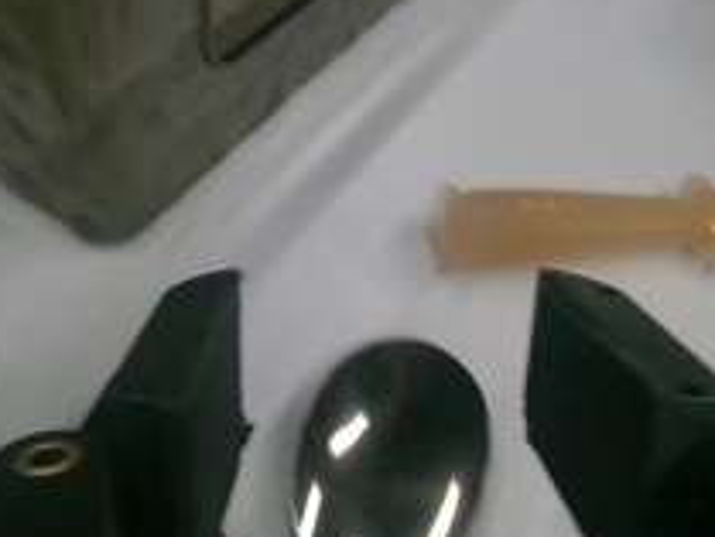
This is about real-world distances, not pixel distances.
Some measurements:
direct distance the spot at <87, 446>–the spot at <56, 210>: 11.5 cm
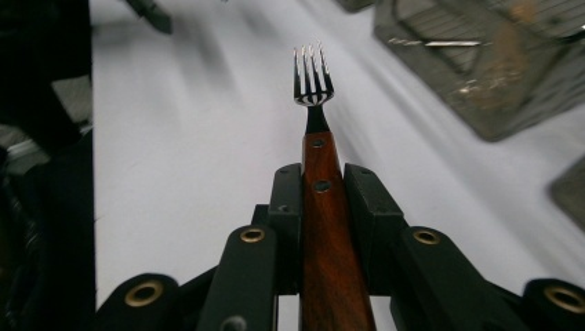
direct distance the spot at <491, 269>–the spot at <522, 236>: 2.7 cm
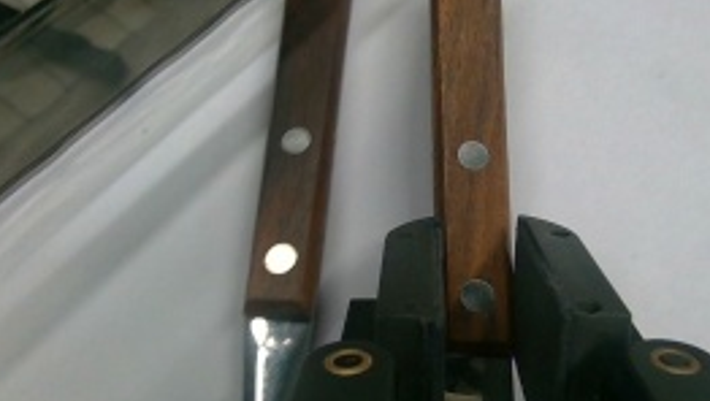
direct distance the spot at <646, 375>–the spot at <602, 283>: 1.7 cm
